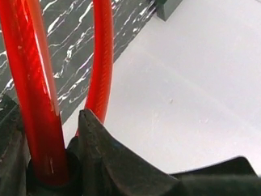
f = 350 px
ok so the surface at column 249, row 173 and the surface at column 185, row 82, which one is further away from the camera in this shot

surface at column 185, row 82

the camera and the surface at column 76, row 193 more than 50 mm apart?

Yes

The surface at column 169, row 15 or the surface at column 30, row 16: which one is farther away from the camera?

surface at column 169, row 15

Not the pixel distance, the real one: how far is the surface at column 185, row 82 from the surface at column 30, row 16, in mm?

749

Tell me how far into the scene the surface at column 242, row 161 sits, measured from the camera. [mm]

242

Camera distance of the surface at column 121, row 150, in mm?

99

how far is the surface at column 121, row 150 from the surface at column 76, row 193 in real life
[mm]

36

